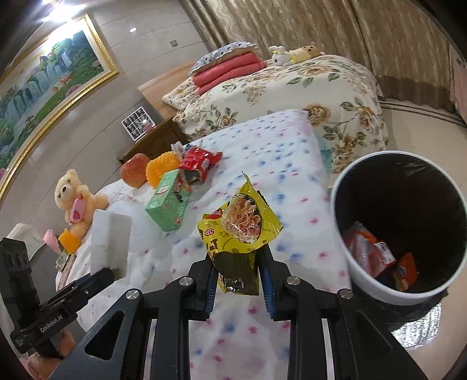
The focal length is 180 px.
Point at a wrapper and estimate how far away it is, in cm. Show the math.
Pixel: (244, 224)
Endpoints: (213, 261), (276, 215)
Size in pixels = sqrt((276 - 213)**2 + (261 - 215)**2) = 78 px
Actual size ~ 4.2 cm
Distance = focal length * actual size / size in pixels = 180 * 4.2 / 78 = 9.7 cm
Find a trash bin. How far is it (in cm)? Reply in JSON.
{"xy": [380, 201], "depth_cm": 22.7}
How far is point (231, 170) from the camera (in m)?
0.28
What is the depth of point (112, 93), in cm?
118.6
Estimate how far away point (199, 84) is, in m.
1.25
